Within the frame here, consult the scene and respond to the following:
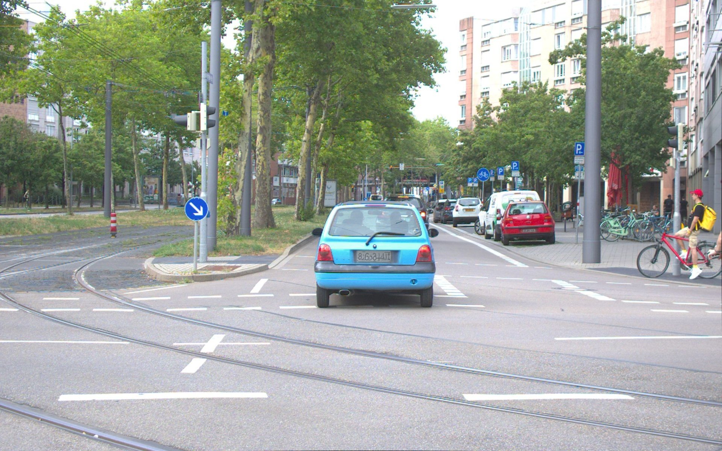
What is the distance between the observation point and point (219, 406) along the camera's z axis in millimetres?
9494

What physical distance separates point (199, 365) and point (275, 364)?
725mm

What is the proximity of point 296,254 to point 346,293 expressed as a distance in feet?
48.0

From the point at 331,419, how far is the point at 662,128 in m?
50.9

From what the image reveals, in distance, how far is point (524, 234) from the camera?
137ft

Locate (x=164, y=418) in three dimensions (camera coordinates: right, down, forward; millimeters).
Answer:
(-1364, 1372, 9027)

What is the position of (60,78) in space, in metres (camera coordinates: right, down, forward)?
(-14.84, -7.03, 64.09)

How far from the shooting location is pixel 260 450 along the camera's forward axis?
26.2 feet

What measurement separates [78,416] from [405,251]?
764 centimetres

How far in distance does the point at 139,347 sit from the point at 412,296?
422 cm

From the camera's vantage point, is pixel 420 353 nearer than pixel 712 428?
No

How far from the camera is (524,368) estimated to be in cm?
1183

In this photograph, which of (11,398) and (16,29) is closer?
(11,398)

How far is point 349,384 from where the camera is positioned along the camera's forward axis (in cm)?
1093

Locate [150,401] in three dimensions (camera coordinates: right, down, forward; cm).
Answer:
(-157, 136, 972)

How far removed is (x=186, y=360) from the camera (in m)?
12.3

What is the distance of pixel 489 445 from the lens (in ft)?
26.7

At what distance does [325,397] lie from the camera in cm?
1007

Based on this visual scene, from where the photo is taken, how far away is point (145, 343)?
538 inches

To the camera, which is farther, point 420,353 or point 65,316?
point 65,316

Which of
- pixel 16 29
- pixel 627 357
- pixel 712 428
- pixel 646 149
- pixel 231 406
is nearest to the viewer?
pixel 712 428

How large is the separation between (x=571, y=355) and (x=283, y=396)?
3.81 meters

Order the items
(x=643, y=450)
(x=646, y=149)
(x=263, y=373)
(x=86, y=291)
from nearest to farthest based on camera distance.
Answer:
(x=643, y=450) → (x=263, y=373) → (x=86, y=291) → (x=646, y=149)
